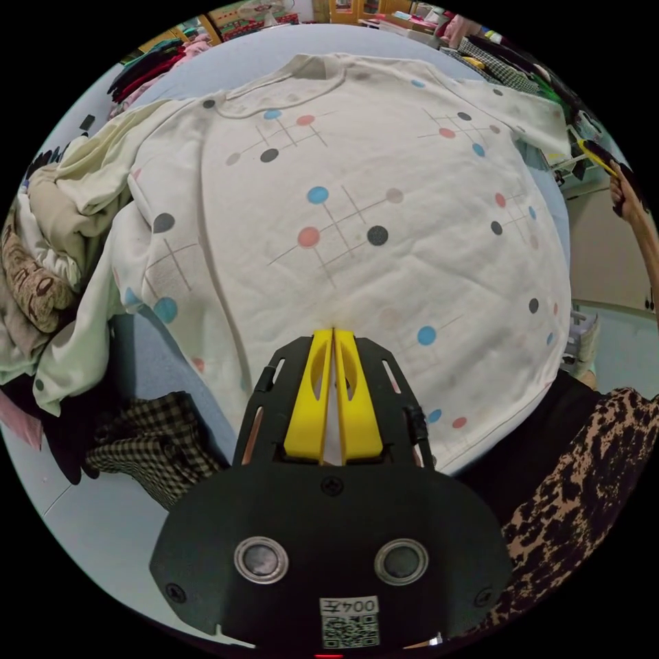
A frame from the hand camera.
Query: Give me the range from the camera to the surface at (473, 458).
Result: Around 218 mm.
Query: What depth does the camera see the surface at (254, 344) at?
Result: Around 198 mm.
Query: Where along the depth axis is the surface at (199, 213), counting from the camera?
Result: Around 167 mm.
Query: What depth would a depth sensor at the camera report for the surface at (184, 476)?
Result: Around 159 mm.
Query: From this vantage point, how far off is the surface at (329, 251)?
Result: Around 172 mm.
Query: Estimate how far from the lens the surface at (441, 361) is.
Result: Around 187 mm.
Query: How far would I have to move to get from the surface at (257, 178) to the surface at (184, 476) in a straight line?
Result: Around 359 mm.
